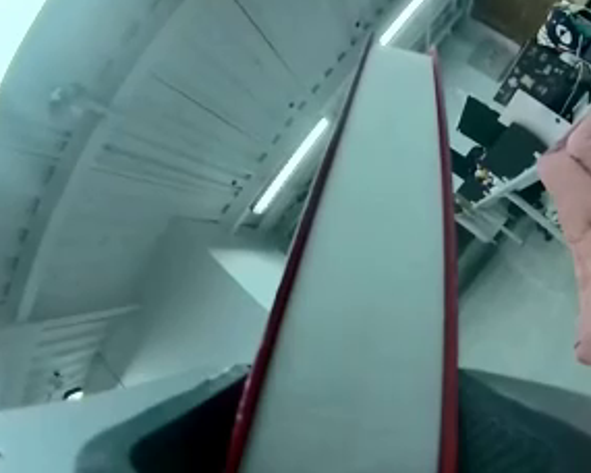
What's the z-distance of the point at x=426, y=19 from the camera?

134.6 inches

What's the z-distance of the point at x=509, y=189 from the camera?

75.4 inches

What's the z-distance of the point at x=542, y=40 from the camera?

61.1 inches

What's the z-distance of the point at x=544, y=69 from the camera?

41.2 inches

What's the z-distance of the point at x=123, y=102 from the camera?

61.6 inches

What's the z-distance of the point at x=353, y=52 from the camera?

120.9 inches

